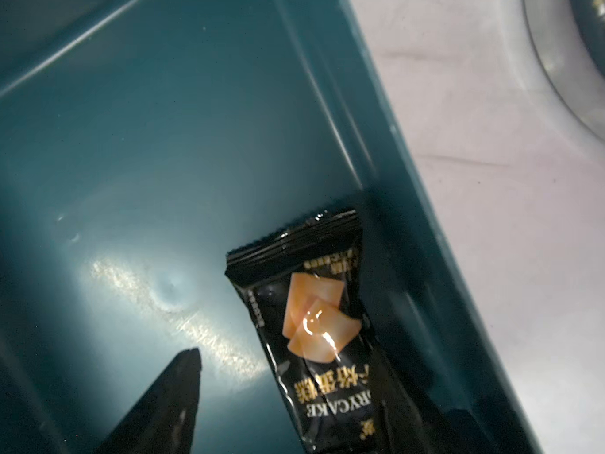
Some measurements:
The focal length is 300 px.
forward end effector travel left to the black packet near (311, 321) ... 13 millimeters.
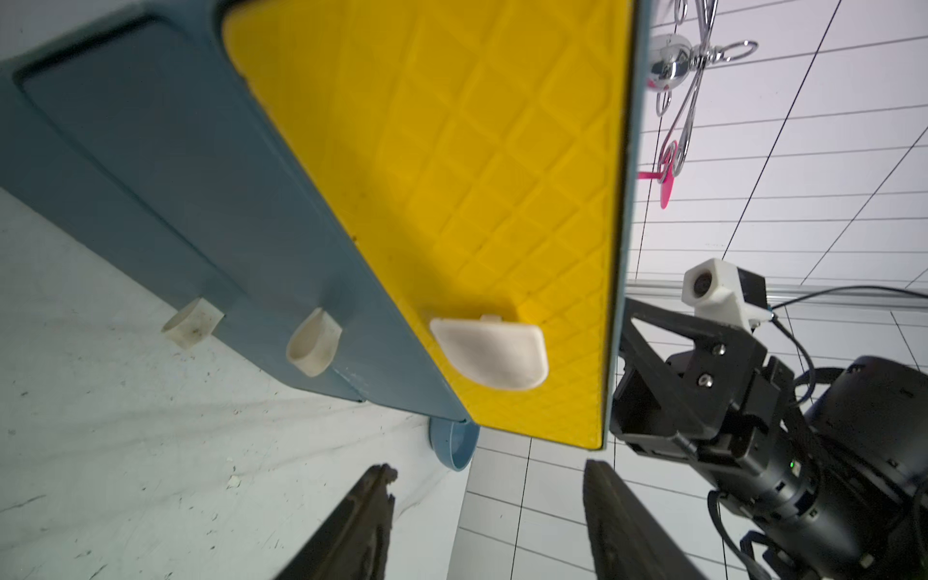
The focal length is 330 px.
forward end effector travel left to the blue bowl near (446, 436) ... 248 millimeters.
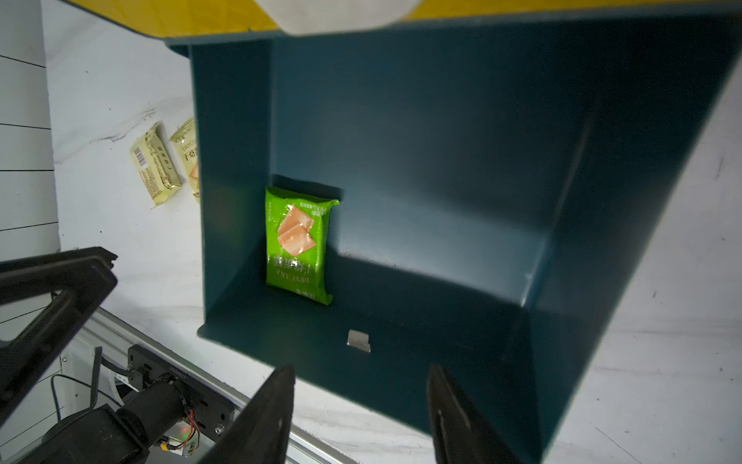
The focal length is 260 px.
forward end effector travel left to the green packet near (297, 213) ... 102 millimeters.
